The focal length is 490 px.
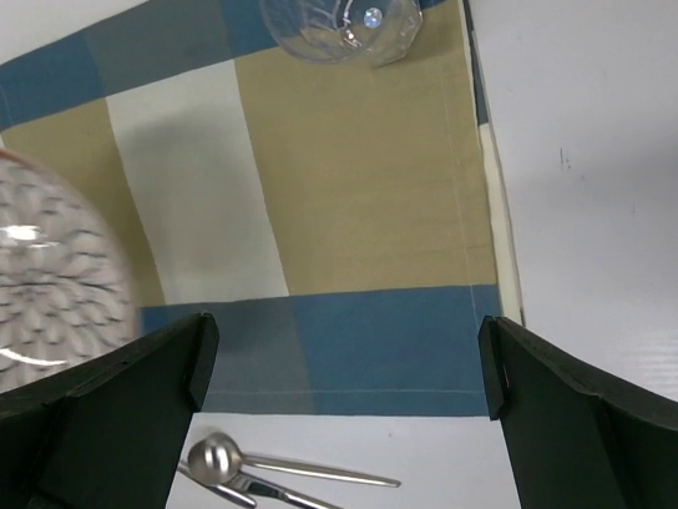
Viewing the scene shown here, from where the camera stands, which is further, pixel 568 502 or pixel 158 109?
pixel 158 109

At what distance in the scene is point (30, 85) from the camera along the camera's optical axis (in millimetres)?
479

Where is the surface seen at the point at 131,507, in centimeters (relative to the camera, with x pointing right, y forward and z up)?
(-4.4, 10.5, -5.4)

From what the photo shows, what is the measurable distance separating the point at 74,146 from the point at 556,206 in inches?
17.02

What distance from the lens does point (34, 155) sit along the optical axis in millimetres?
500

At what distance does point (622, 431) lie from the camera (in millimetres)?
69

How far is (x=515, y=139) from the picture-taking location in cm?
32.4

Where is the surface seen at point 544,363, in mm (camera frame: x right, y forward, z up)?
(43, 101, -23)

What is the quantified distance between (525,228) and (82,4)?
41.5cm

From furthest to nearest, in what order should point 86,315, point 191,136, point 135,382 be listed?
point 191,136, point 86,315, point 135,382

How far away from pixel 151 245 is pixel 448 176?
28.4 centimetres

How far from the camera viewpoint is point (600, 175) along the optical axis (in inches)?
12.09

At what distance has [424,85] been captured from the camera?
13.30 inches

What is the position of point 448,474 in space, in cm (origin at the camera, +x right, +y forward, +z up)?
(9.1, 39.7, -18.3)

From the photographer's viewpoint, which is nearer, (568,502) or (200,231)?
(568,502)

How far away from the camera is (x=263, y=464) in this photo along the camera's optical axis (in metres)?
0.474

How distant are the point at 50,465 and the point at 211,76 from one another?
37.3cm

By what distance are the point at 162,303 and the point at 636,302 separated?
1.323 feet

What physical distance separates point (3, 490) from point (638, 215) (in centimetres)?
33.9

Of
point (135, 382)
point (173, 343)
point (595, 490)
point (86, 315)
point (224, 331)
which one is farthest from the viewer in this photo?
point (224, 331)

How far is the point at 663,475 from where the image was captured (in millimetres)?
59

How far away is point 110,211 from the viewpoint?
47.8 cm
